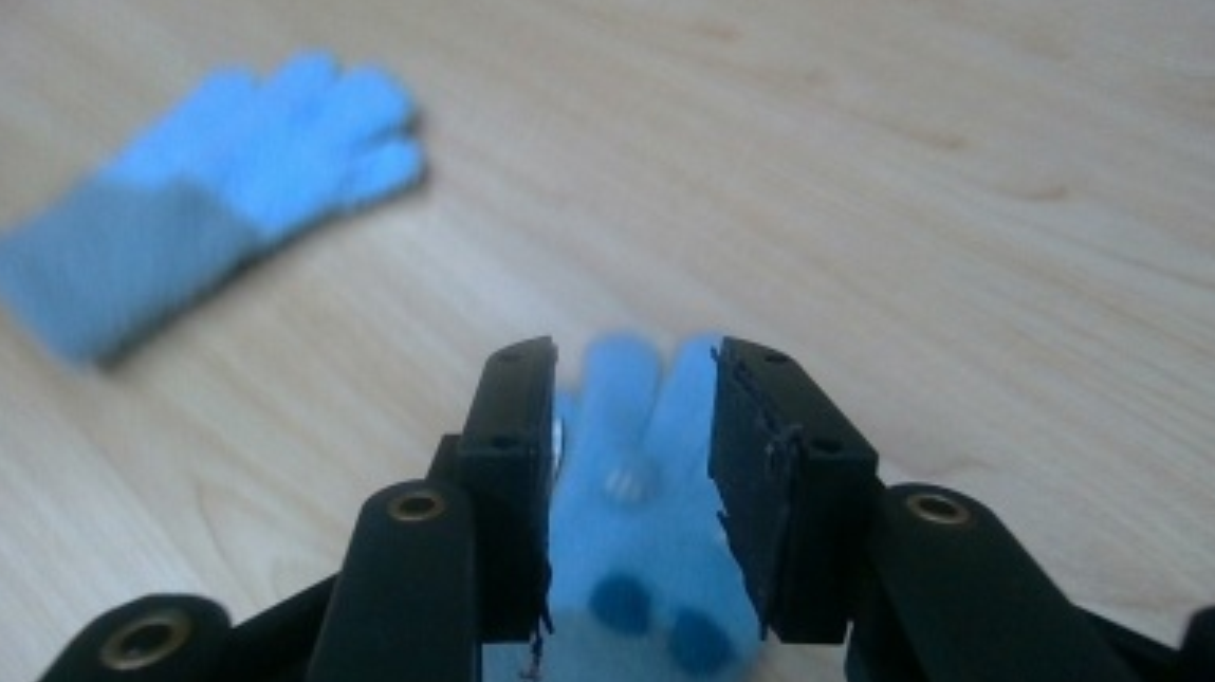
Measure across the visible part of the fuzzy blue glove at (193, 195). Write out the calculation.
Physical size ≈ 12.6 cm
Opposite edges: (5, 303), (391, 83)
Size in the image = √((391 − 5)² + (303 − 83)²) = 444 px
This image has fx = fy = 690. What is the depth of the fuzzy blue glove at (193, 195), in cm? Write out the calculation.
Depth = focal length × physical size / size in the image = 690 × 12.6 / 444 = 19.6 cm
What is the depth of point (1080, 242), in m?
0.201
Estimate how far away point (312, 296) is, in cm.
20.1
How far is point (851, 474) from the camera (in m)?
0.070
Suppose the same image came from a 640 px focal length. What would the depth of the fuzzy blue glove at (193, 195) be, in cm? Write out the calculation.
Depth = focal length × physical size / size in the image = 640 × 12.6 / 444 = 18.2 cm
